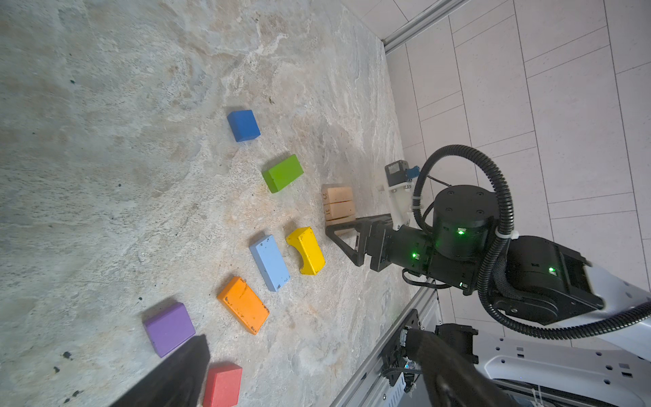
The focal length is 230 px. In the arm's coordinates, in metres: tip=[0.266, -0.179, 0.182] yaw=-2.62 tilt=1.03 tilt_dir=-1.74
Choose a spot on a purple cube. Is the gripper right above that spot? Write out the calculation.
Purple cube: pixel (170, 329)
Going straight down, the gripper lands at: (177, 314)
Gap right in the image ≈ -0.004 m
Gap up in the image ≈ -0.011 m
Image right, in the arm's axes = (cos(yaw), sin(yaw)) = (cos(-2.62), sin(-2.62)) = (-0.867, -0.498)
Image up, in the arm's axes = (-sin(yaw), cos(yaw)) = (0.498, -0.867)
Move = gap right · image right + gap up · image up = -0.004 · (-0.867, -0.498) + (-0.011) · (0.498, -0.867) = (-0.002, 0.012) m
Target = tip + move = (0.266, -0.179) + (-0.002, 0.012) = (0.264, -0.167) m
Distance to move = √((-0.002)² + 0.012²) = 0.012 m
Lined up (within 0.02 m)? 0.012 < 0.02, so yes
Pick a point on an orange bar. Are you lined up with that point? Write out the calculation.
Orange bar: pixel (238, 297)
Going straight down, the gripper lands at: (177, 314)
Gap right in the image ≈ 0.059 m
Gap up in the image ≈ 0.011 m
Image right, in the arm's axes = (cos(yaw), sin(yaw)) = (cos(-2.62), sin(-2.62)) = (-0.867, -0.498)
Image up, in the arm's axes = (-sin(yaw), cos(yaw)) = (0.498, -0.867)
Move = gap right · image right + gap up · image up = 0.059 · (-0.867, -0.498) + 0.011 · (0.498, -0.867) = (-0.046, -0.039) m
Target = tip + move = (0.266, -0.179) + (-0.046, -0.039) = (0.220, -0.218) m
Distance to move = √((-0.046)² + (-0.039)²) = 0.060 m
Lined up (within 0.02 m)? 0.060 ≥ 0.02, so no
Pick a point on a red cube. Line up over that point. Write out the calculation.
Red cube: pixel (224, 375)
Going straight down, the gripper lands at: (177, 314)
Gap right in the image ≈ 0.051 m
Gap up in the image ≈ -0.057 m
Image right, in the arm's axes = (cos(yaw), sin(yaw)) = (cos(-2.62), sin(-2.62)) = (-0.867, -0.498)
Image up, in the arm's axes = (-sin(yaw), cos(yaw)) = (0.498, -0.867)
Move = gap right · image right + gap up · image up = 0.051 · (-0.867, -0.498) + (-0.057) · (0.498, -0.867) = (-0.073, 0.024) m
Target = tip + move = (0.266, -0.179) + (-0.073, 0.024) = (0.193, -0.155) m
Distance to move = √((-0.073)² + 0.024²) = 0.077 m
Already lined up (within 0.02 m)? 0.077 ≥ 0.02, so no
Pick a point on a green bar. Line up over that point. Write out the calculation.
Green bar: pixel (283, 173)
Going straight down, the gripper lands at: (177, 314)
Gap right in the image ≈ 0.107 m
Gap up in the image ≈ 0.161 m
Image right, in the arm's axes = (cos(yaw), sin(yaw)) = (cos(-2.62), sin(-2.62)) = (-0.867, -0.498)
Image up, in the arm's axes = (-sin(yaw), cos(yaw)) = (0.498, -0.867)
Move = gap right · image right + gap up · image up = 0.107 · (-0.867, -0.498) + 0.161 · (0.498, -0.867) = (-0.013, -0.193) m
Target = tip + move = (0.266, -0.179) + (-0.013, -0.193) = (0.253, -0.372) m
Distance to move = √((-0.013)² + (-0.193)²) = 0.193 m
Already lined up (within 0.02 m)? 0.193 ≥ 0.02, so no
